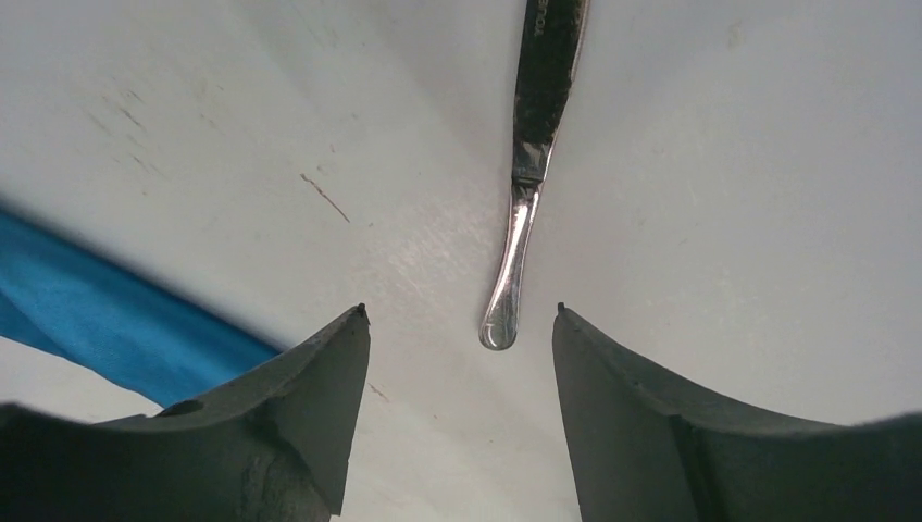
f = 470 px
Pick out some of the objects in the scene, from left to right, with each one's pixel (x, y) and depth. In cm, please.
blue cloth: [58, 297], 20.5 cm
silver metal knife: [553, 29], 12.6 cm

